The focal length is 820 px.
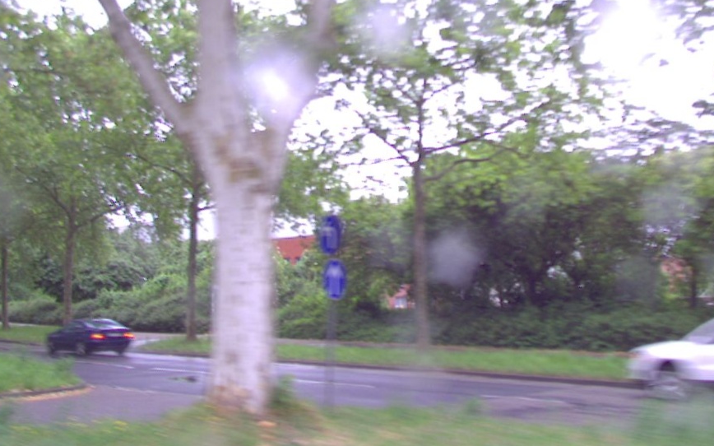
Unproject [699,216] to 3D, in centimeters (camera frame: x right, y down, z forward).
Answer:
(1031, -22, 2403)

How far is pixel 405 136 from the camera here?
28296 mm

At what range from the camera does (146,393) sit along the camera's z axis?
57.4ft

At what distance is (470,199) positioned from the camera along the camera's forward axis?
28061mm

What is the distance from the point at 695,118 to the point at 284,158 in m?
12.6

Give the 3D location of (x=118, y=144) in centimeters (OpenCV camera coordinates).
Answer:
(-895, -282, 3235)

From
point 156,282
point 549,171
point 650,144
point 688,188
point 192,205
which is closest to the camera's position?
point 650,144

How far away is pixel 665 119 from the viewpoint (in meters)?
18.2

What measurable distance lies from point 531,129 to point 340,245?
12.9 m

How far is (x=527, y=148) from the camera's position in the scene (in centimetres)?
2636

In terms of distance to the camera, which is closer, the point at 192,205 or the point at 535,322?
the point at 535,322

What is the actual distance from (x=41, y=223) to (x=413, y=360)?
33741 millimetres

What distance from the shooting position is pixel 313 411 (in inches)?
348

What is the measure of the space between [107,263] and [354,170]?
103ft

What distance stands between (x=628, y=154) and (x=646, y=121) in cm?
119

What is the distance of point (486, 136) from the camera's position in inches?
917

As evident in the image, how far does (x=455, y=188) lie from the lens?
92.0ft

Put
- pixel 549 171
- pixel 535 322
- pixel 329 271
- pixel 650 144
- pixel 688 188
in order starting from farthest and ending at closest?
pixel 535 322
pixel 549 171
pixel 688 188
pixel 650 144
pixel 329 271

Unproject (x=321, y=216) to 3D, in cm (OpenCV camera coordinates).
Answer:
(-51, -8, 1218)

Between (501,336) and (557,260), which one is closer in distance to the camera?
(501,336)

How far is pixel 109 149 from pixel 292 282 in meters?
18.9

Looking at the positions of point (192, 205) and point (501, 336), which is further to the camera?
point (192, 205)

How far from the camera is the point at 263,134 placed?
9.45 meters
